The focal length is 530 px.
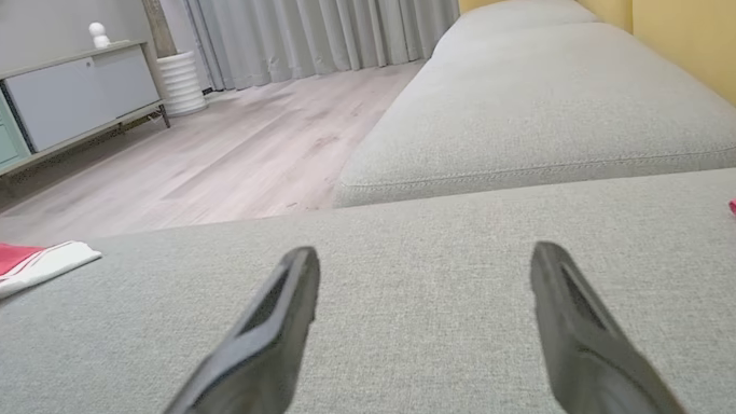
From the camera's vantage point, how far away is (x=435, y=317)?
0.30 m

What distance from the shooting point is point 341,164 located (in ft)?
6.33

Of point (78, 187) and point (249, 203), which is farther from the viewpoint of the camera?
point (78, 187)

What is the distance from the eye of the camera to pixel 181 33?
398.0cm

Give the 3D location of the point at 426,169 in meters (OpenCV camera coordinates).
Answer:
(0.075, -0.047, 0.672)

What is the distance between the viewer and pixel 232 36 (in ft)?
13.42

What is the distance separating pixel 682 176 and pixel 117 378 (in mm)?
458

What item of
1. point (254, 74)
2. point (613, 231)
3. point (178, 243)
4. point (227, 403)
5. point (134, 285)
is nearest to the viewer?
point (227, 403)

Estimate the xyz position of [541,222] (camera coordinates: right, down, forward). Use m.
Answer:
(0.129, 0.012, 0.385)

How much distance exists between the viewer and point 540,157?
0.62 meters

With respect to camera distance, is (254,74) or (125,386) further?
(254,74)

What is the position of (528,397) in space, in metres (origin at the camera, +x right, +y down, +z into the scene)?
(0.074, 0.087, 0.236)

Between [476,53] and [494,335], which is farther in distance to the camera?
[476,53]

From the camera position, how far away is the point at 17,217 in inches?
85.14

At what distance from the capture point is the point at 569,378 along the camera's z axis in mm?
81

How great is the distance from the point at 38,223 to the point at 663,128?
2.11 meters

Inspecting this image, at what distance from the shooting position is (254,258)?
43.1cm

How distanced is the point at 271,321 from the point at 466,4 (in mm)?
2979

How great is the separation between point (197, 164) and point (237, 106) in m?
1.23

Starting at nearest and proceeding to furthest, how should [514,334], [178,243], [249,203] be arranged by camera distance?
1. [514,334]
2. [178,243]
3. [249,203]

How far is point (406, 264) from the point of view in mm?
365

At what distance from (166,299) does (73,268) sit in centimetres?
16.2

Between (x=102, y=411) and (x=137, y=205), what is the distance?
1.82 meters
